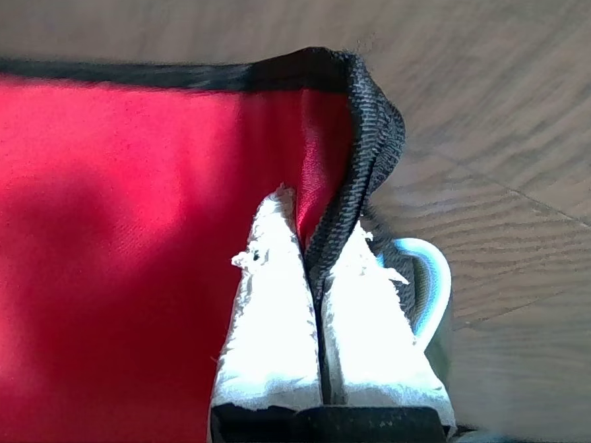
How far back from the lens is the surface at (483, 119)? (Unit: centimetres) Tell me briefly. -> The distance between the lens and the surface at (483, 119) is 16.4 centimetres.
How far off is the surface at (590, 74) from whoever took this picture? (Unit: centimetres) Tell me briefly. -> From where the picture was taken, the surface at (590, 74) is about 13.9 centimetres away.
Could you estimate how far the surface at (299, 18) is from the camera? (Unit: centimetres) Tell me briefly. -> The estimated depth of the surface at (299, 18) from the camera is 15.0 centimetres.
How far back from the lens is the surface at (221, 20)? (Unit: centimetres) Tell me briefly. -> The camera sees the surface at (221, 20) at a depth of 15.8 centimetres.
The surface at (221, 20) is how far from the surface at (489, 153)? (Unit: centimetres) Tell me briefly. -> Measured point to point, the surface at (489, 153) and the surface at (221, 20) are 11.8 centimetres apart.
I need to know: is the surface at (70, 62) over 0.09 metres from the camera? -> yep
